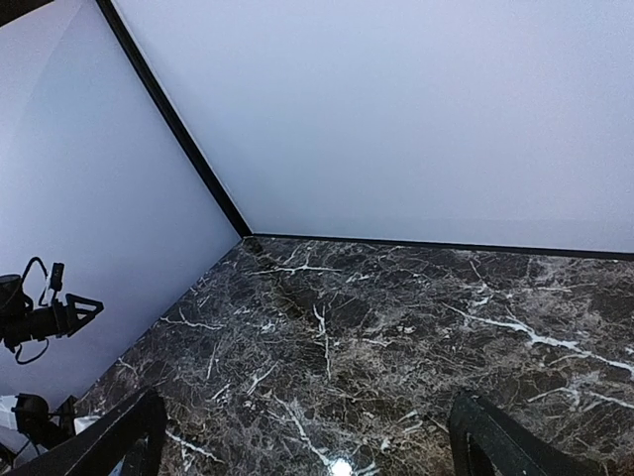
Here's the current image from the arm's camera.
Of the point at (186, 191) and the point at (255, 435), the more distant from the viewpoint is the point at (186, 191).
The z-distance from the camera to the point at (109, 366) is 782mm.
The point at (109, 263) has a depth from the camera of 794mm.
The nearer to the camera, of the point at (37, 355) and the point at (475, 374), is the point at (475, 374).
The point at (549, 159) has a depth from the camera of 355mm.
